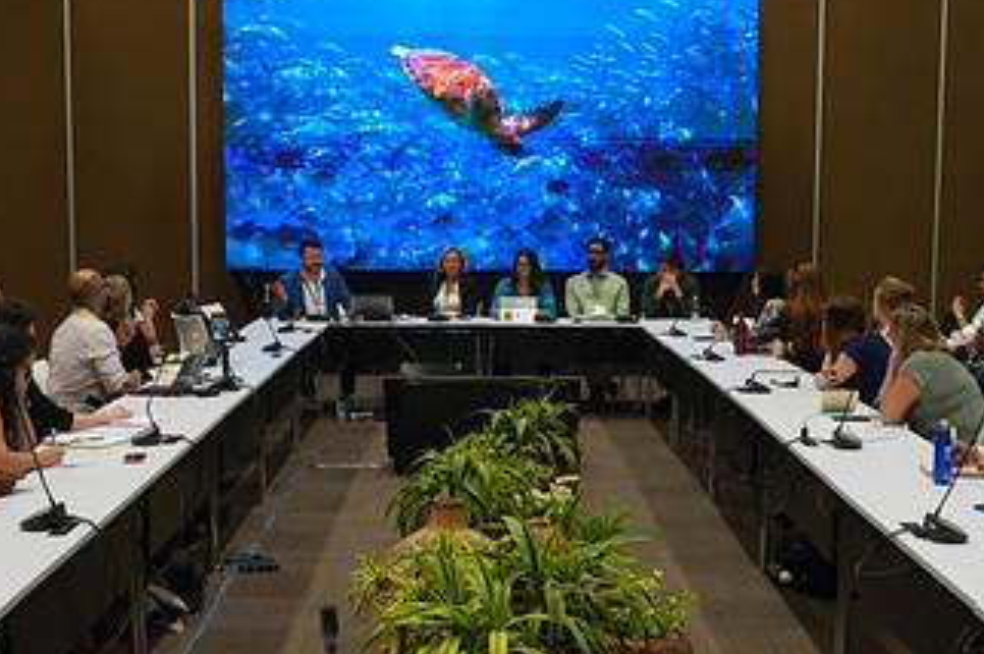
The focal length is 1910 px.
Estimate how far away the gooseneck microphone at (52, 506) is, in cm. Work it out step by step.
Edges: (49, 465), (49, 536)
Physical size across the view: about 18.9 cm
Size in the image = 536 - 465 = 71 px
Distance = focal length * physical size / size in the image = 1910 * 18.9 / 71 = 508.4 cm
